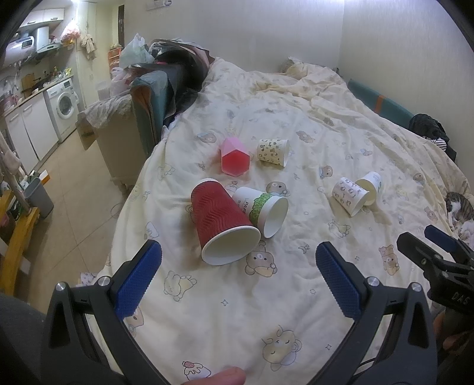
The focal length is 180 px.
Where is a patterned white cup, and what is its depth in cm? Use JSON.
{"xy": [351, 195], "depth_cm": 32.7}
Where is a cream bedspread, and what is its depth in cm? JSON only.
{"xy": [203, 318], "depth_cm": 17.9}
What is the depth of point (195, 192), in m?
0.292
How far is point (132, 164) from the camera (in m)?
0.806
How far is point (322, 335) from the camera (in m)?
0.171
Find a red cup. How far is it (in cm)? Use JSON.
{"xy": [227, 235], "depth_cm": 22.0}
